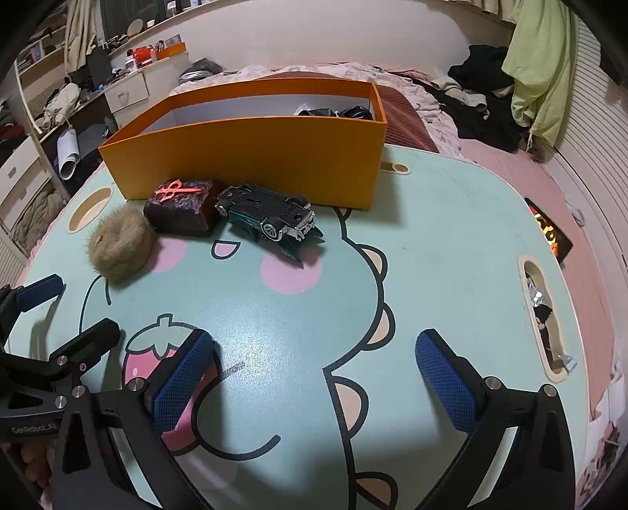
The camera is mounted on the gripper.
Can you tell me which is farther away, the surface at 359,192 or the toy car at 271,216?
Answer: the surface at 359,192
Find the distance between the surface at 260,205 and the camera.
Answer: 13.5 centimetres
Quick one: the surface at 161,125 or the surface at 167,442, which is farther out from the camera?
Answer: the surface at 161,125
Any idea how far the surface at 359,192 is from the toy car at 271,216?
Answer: 6.3 centimetres
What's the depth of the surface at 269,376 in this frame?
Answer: 10.1 centimetres
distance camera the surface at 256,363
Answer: 10.5 centimetres
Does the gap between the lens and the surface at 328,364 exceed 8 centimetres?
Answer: yes
